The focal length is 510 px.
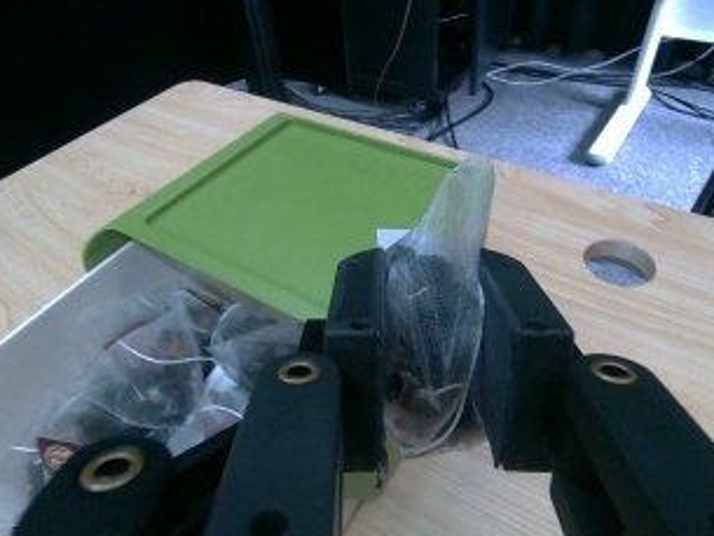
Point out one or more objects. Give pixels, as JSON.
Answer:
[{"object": "tea bag", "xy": [431, 298]}]

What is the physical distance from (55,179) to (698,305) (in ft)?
1.856

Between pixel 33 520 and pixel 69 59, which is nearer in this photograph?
pixel 33 520

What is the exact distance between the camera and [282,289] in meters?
0.196

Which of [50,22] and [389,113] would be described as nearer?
[50,22]

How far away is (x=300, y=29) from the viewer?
147.6cm

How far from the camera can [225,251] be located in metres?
0.219

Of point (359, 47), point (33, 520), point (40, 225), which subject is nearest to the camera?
point (33, 520)

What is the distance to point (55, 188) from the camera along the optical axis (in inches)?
19.57

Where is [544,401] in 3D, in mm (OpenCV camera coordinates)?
(28, 20, 76)

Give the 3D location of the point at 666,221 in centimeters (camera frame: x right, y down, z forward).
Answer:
(24.5, -3.7, 39.2)

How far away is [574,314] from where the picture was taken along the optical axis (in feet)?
1.096

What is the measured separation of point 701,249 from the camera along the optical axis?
14.43 inches

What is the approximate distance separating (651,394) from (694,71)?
2.072 m

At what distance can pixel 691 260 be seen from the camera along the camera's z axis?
14.12 inches

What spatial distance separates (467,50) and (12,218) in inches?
56.25

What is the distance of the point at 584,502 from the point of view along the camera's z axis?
6.8cm

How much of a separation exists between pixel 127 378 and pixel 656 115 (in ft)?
5.970
